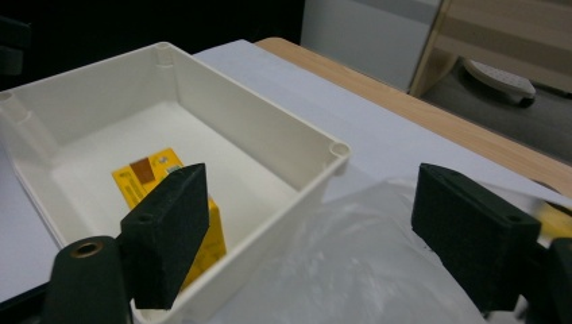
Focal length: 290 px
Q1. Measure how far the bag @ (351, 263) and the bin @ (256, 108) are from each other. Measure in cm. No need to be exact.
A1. 17 cm

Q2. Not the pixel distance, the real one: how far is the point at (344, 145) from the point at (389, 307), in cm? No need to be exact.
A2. 13 cm

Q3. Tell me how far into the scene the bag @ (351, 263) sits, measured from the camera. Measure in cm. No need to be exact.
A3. 25 cm

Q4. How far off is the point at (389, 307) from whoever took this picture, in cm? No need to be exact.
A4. 23 cm

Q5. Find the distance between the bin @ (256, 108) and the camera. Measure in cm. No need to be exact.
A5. 30 cm

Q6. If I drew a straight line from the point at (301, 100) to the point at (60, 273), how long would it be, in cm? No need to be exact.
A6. 40 cm

